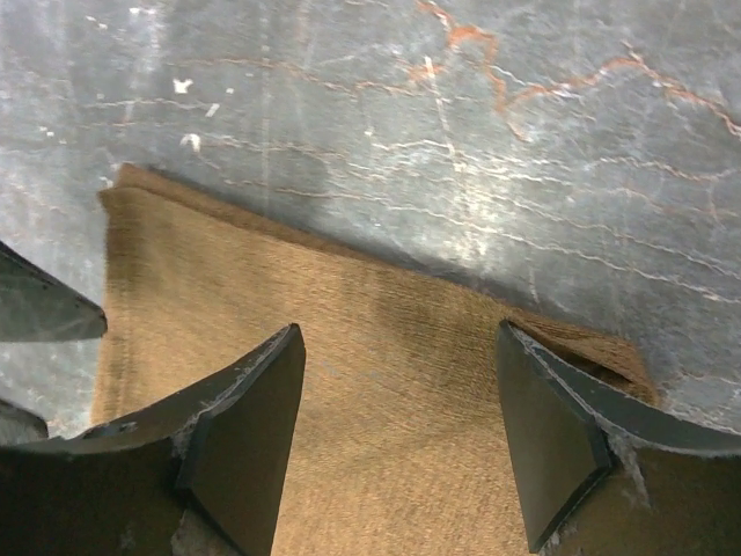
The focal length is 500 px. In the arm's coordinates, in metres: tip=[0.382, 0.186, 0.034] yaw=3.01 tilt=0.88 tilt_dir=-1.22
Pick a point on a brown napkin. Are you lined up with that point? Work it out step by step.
Brown napkin: pixel (397, 485)
Spot straight below the gripper: (428, 323)
Error right in the image: about -0.016 m
Error up in the image: about -0.067 m
Image right, in the arm's axes = (cos(yaw), sin(yaw)) = (cos(3.01), sin(3.01)) = (-0.991, 0.131)
Image up, in the arm's axes = (-sin(yaw), cos(yaw)) = (-0.131, -0.991)
Move = error right * image right + error up * image up = -0.016 * (-0.991, 0.131) + (-0.067) * (-0.131, -0.991) = (0.025, 0.064) m
Target = tip + move = (0.382, 0.186) + (0.025, 0.064) = (0.407, 0.250) m
Distance to move = sqrt(0.025^2 + 0.064^2) = 0.069 m
Lined up (within 0.02 m)? 0.069 >= 0.02, so no
